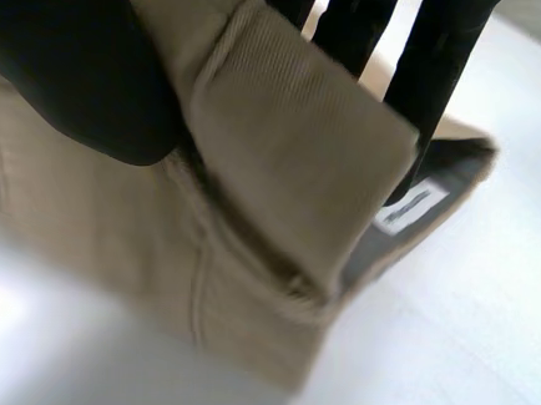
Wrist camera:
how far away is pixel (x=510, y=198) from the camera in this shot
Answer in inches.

approximately 14 inches

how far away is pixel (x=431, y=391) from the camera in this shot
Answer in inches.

approximately 9 inches

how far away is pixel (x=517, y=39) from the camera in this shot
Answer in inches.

approximately 25 inches

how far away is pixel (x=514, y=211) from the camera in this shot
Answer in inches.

approximately 13 inches

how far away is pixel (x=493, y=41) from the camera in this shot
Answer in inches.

approximately 23 inches

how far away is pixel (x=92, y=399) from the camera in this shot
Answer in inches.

approximately 6 inches

